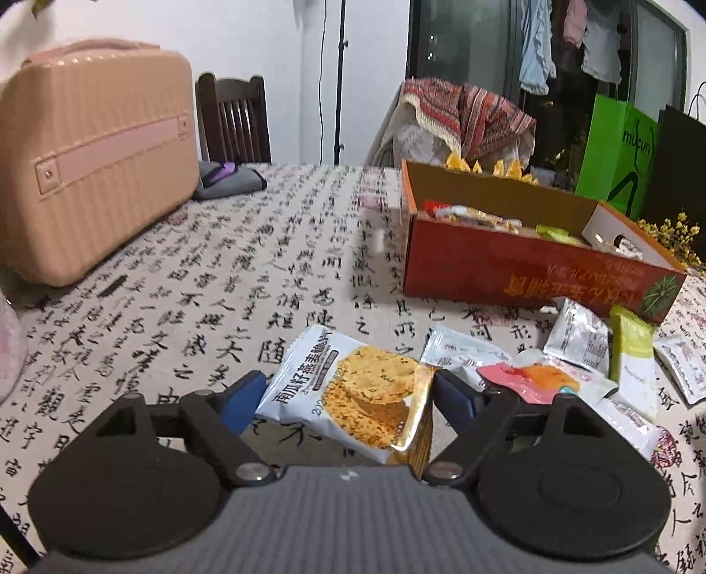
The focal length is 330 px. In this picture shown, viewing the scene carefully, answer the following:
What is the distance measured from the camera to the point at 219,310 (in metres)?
0.245

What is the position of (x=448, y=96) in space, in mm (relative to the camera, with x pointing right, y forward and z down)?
(366, 1030, -737)

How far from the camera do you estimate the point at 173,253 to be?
1.046 ft

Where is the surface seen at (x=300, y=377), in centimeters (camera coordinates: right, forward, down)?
(-2.1, 13.8, 3.6)

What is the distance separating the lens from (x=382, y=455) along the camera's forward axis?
0.360ft

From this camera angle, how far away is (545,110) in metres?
2.456

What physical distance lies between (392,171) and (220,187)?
35.1cm

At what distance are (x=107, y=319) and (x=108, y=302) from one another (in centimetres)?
2.8

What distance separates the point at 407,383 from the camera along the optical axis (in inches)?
5.17

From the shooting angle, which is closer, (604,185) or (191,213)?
(191,213)

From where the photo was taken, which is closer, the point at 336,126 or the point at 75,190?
the point at 75,190

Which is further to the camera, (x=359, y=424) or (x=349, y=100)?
(x=349, y=100)

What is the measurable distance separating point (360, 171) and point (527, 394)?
1.845 ft

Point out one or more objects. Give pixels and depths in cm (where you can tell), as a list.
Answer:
- peach case [93,164]: 23.7 cm
- cracker packet [353,398]: 12.8 cm
- pink-and-orange sachet [530,380]: 16.7 cm
- green bar [633,353]
- tablecloth [221,287]: 27.0 cm
- red carton [521,265]: 24.0 cm

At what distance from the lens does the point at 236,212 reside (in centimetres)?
42.1

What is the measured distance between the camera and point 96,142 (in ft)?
0.763

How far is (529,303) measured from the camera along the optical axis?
0.262m

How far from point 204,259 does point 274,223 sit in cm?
10.9
